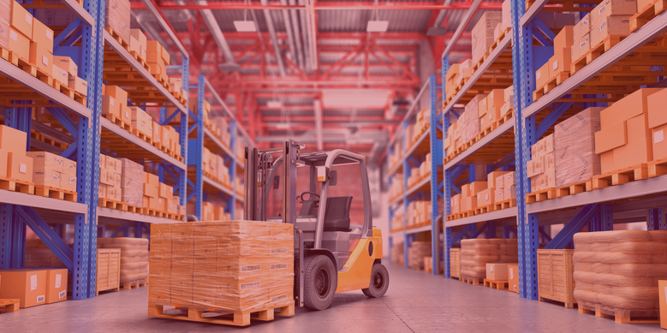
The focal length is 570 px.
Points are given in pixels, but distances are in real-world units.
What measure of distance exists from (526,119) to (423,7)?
291 inches

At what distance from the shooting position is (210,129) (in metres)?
15.4

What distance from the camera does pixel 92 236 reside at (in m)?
7.73

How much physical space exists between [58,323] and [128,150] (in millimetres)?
5894

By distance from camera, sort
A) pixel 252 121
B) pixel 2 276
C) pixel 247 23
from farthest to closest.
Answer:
pixel 252 121 → pixel 247 23 → pixel 2 276

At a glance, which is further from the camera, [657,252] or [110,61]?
[110,61]

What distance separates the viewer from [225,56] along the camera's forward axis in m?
18.0

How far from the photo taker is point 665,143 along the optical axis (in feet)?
14.9

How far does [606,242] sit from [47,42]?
6.43 m

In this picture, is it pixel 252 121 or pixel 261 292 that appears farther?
pixel 252 121

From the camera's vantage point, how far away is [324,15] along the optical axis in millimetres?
17222

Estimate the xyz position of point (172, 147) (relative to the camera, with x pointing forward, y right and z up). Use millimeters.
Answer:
(11610, -3315, 389)

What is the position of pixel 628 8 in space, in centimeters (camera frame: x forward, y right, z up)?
(540, 282, 151)

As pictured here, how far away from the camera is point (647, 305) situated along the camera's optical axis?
4.95 meters

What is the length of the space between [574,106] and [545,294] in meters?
2.55

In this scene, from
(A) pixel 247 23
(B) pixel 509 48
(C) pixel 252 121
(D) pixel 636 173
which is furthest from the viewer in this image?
(C) pixel 252 121

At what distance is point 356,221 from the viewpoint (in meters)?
31.1

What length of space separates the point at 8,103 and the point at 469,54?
15952 millimetres

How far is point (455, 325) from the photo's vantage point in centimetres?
494

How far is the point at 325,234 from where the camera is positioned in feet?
23.3

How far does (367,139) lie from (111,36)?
66.8 feet

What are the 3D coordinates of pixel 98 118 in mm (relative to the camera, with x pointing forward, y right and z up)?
(7911, -3314, 675)

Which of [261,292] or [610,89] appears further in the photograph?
[610,89]
